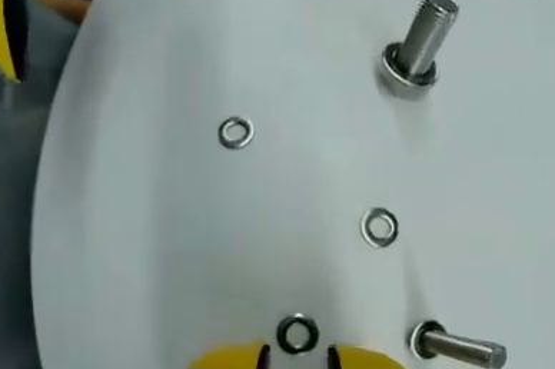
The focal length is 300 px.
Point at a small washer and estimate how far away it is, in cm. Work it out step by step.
Pixel: (295, 319)
Edge pixels: (276, 333), (318, 333)
Size in the image = 318 − 276 = 42 px
Real size ≈ 1.9 cm
Depth = focal length × real size ÷ size in the image = 300 × 1.9 ÷ 42 = 13.6 cm
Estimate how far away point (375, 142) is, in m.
0.152
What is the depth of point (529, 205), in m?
0.144
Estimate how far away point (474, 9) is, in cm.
19.2
